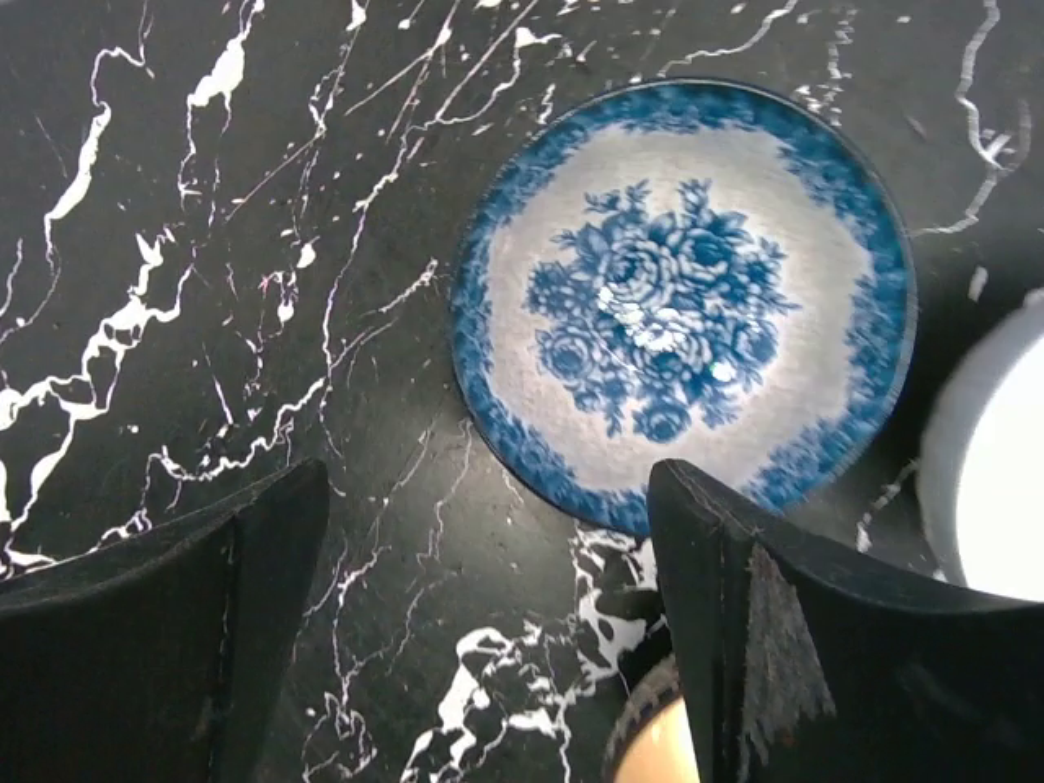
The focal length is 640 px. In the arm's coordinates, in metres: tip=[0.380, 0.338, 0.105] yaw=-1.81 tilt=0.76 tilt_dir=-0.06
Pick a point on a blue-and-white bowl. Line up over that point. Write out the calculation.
Blue-and-white bowl: pixel (687, 278)
Going straight down, the gripper lands at: (508, 444)
Gap right in the image: about 0.051 m
Gap up in the image: about 0.047 m
Image right, in the arm's axes = (cos(yaw), sin(yaw)) = (cos(-1.81), sin(-1.81)) = (-0.237, -0.972)
Image up, in the arm's axes = (-sin(yaw), cos(yaw)) = (0.972, -0.237)
Move = gap right * image right + gap up * image up = 0.051 * (-0.237, -0.972) + 0.047 * (0.972, -0.237) = (0.034, -0.061) m
Goal = tip + move = (0.380, 0.338) + (0.034, -0.061) = (0.414, 0.277) m
Distance to move = sqrt(0.034^2 + (-0.061)^2) = 0.070 m
Already lined up (within 0.02 m)? 0.070 >= 0.02, so no
